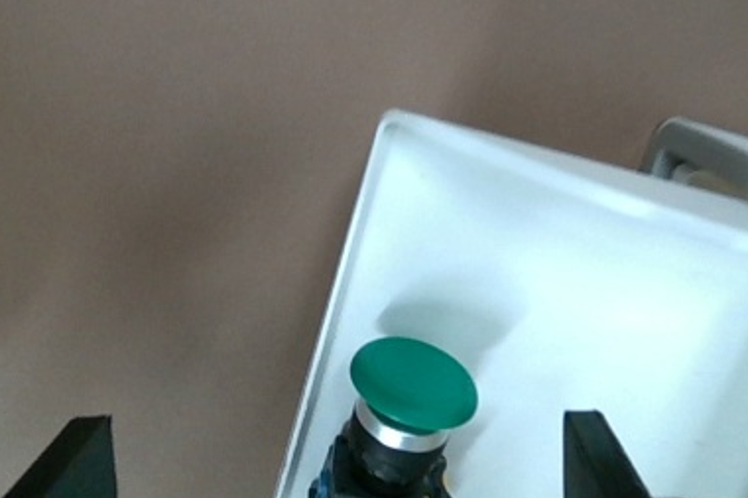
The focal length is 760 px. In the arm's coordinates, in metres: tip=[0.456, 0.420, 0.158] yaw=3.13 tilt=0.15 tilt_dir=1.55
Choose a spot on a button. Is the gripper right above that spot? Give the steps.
Button: pixel (392, 461)
Spot straight below the gripper: (350, 284)
Offset right in the picture ≈ 0.012 m
Offset up in the picture ≈ -0.045 m
Picture right, in the arm's axes = (cos(yaw), sin(yaw)) = (cos(3.13), sin(3.13)) = (-1.000, 0.012)
Picture up, in the arm's axes = (-sin(yaw), cos(yaw)) = (-0.012, -1.000)
Move = offset right * picture right + offset up * picture up = 0.012 * (-1.000, 0.012) + (-0.045) * (-0.012, -1.000) = (-0.011, 0.045) m
New position = tip + move = (0.456, 0.420) + (-0.011, 0.045) = (0.445, 0.465) m
Distance to move = sqrt((-0.011)^2 + 0.045^2) = 0.046 m
Lined up (within 0.02 m)? 0.046 >= 0.02, so no
